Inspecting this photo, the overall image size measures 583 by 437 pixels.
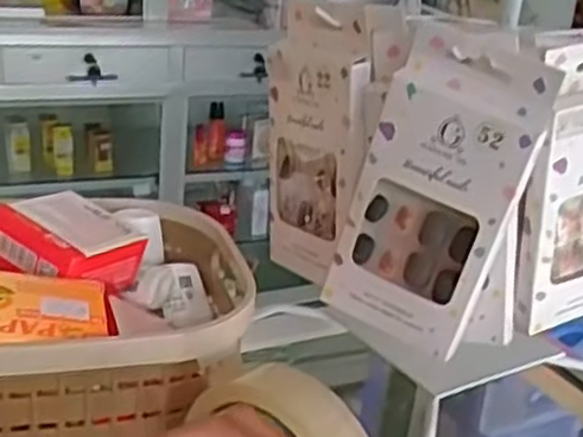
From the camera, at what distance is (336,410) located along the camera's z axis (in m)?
0.349

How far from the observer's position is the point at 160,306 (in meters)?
0.466

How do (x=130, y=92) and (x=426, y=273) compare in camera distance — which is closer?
(x=426, y=273)

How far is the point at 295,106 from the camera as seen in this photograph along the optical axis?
1.435 ft

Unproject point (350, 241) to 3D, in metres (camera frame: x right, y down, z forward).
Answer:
(0.028, 0.011, 0.409)

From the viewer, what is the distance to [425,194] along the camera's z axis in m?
0.386

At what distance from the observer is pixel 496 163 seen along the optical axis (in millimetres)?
366

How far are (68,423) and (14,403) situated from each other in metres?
0.026

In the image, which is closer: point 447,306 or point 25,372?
point 25,372

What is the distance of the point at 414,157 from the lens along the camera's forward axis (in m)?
0.382

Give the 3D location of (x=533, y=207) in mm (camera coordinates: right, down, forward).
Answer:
(113, -5, 405)

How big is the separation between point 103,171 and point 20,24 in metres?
0.342

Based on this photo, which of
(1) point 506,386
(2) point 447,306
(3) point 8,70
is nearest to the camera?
(2) point 447,306

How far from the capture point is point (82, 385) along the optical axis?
37.4 centimetres

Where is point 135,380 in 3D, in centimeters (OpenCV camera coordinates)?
(-6.9, 7.2, 38.1)

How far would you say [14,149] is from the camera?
1765 mm

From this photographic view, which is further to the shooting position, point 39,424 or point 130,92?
point 130,92

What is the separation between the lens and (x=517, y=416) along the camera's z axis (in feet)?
2.344

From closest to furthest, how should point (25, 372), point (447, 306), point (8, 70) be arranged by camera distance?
point (25, 372)
point (447, 306)
point (8, 70)

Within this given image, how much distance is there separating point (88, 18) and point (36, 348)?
1604 mm

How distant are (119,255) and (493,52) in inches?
8.08

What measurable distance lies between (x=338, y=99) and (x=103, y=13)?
1.577 metres

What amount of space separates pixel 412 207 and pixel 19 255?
191 mm
